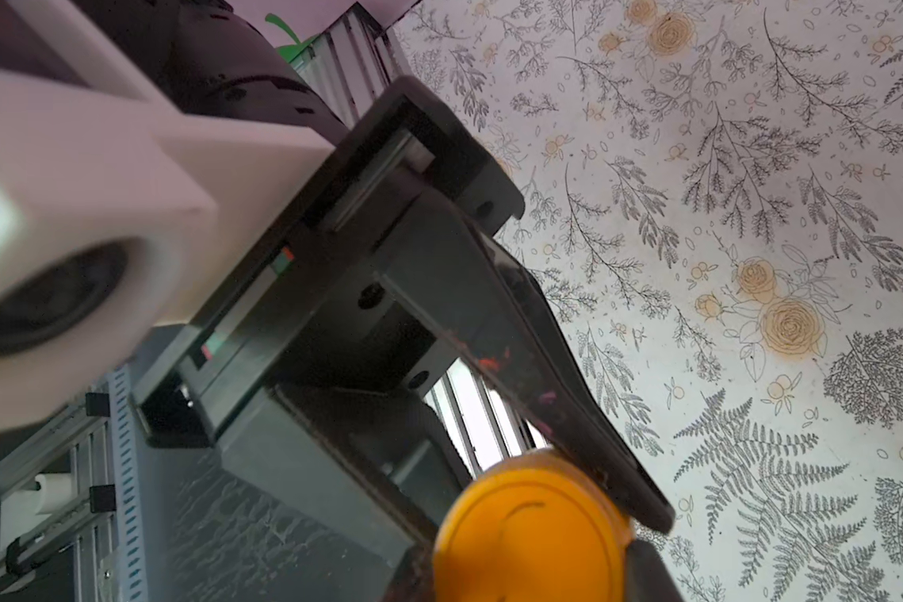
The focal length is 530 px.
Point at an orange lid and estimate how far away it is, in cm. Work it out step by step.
Location: (532, 539)
Opposite edges: (434, 563), (623, 582)
Size in pixels = √((623 − 434)² + (582 − 563)²) = 190 px
Real size ≈ 3.1 cm
Depth = focal length × real size ÷ size in pixels = 530 × 3.1 ÷ 190 = 8.6 cm
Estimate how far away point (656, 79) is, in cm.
47.3
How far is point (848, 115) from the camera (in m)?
0.40
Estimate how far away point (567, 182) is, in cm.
48.6
